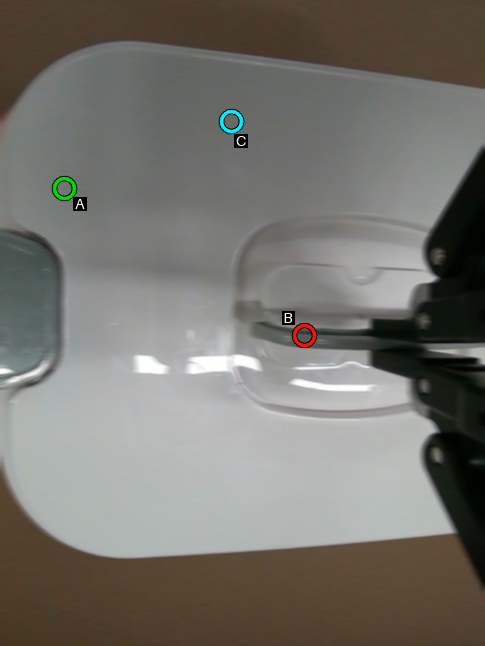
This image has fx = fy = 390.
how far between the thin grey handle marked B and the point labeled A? ~13.0 cm
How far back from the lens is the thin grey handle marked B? ~17.5 cm
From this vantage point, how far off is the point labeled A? ~18.1 cm
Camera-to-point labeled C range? ~19.2 cm
